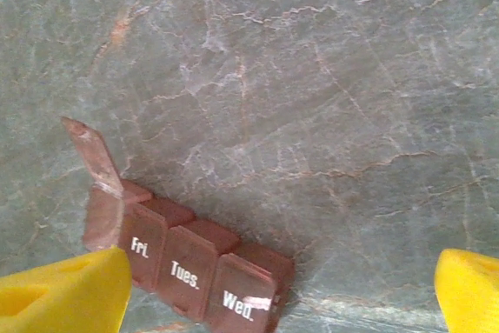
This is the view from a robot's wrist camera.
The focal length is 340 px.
lateral gap from the gripper to the cap at pixel x=196, y=244 - 38 mm left
remaining stroke from fingertips to the cap at pixel x=196, y=244 - 44 mm
